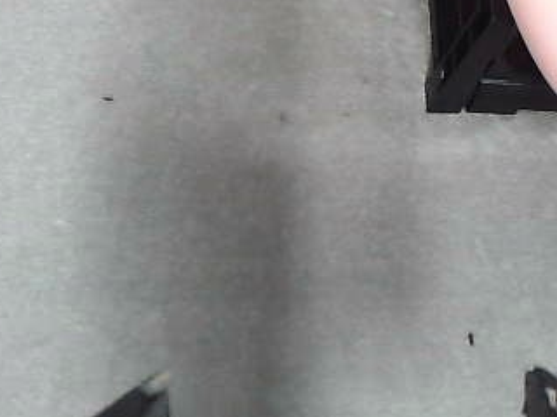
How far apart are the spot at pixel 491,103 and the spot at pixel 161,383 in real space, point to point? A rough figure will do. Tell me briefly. approx 185 mm
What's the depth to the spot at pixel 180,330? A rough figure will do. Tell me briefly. Depth: 311 mm.
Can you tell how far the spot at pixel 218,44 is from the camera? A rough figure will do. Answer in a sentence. That's 350 mm.
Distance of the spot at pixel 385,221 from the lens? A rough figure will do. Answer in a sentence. The spot at pixel 385,221 sits about 335 mm away.
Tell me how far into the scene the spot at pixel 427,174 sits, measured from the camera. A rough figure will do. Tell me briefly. 343 mm, roughly.
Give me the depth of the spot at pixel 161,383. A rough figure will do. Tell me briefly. 305 mm, roughly.
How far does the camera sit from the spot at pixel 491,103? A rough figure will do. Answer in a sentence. That's 348 mm.
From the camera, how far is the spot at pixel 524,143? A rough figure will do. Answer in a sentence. The camera is 354 mm from the spot at pixel 524,143.
